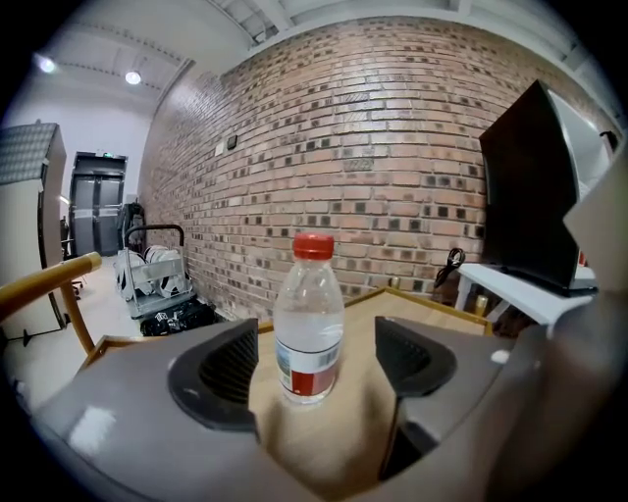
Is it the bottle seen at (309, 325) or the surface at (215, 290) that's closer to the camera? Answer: The bottle seen at (309, 325) is the nearer one.
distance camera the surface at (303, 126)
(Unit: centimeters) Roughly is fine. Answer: Roughly 62 cm from the viewpoint.
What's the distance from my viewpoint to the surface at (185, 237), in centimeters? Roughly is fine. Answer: It's 118 cm away.
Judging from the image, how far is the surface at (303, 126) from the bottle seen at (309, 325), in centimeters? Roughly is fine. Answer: I'd say 84 cm.
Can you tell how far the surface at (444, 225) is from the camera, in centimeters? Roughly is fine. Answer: Around 47 cm.
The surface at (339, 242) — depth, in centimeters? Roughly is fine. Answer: 63 cm from the camera.
